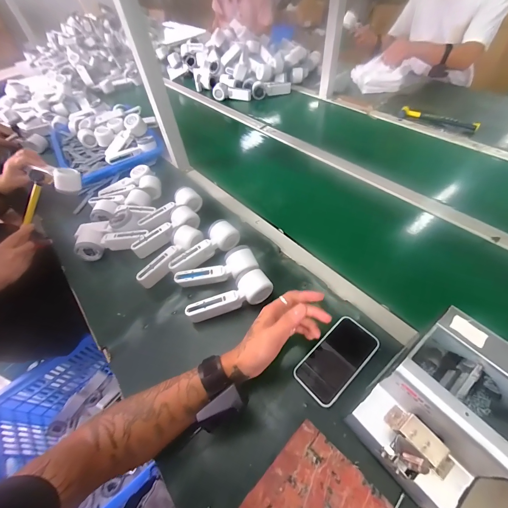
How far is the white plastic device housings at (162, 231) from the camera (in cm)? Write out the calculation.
Edges: (131, 250), (196, 213)
Real size ≈ 17.7 cm
Size in pixels = √((196 − 131)² + (250 − 213)²) = 75 px
Focal length ≈ 260 px
Distance = focal length × real size ÷ size in pixels = 260 × 17.7 ÷ 75 = 61.4 cm
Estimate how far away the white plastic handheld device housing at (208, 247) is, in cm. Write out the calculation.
Edges: (173, 273), (229, 223)
Real size ≈ 16.8 cm
Size in pixels = √((229 − 173)² + (273 − 223)²) = 75 px
Distance = focal length × real size ÷ size in pixels = 260 × 16.8 ÷ 75 = 58.2 cm
